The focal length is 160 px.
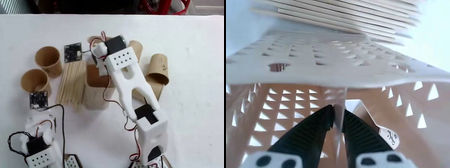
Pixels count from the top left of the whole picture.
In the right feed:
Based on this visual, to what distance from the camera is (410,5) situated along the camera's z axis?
0.755 ft

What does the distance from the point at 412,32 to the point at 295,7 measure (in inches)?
6.85

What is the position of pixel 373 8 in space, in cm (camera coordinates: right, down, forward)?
(4.5, -10.5, 22.1)

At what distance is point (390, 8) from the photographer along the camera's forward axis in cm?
22.6

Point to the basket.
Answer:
(314,59)

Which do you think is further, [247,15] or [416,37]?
[416,37]

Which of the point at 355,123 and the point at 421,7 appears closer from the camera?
the point at 355,123

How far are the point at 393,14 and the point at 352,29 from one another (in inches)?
2.60

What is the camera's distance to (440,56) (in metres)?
0.265

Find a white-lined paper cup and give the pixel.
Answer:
(380, 127)

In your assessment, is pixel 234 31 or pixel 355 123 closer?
pixel 355 123

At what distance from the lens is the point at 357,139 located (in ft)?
0.303

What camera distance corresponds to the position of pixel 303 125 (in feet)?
0.337

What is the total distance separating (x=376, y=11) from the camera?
0.732 feet

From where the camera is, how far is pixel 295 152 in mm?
81

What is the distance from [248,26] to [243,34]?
0.012 meters

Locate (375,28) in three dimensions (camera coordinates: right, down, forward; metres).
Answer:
(0.050, -0.081, 0.229)

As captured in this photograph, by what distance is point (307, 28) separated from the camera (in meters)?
0.209

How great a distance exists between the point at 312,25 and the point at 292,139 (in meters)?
0.161
